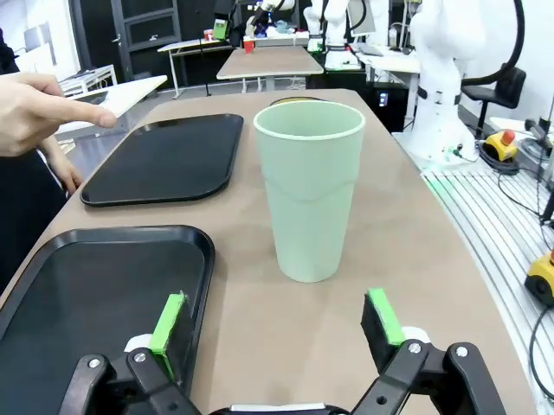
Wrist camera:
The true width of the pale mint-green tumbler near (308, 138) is 2.9 inches.
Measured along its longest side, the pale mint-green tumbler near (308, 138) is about 6.7 inches.
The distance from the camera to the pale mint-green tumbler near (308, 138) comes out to 8.1 inches.
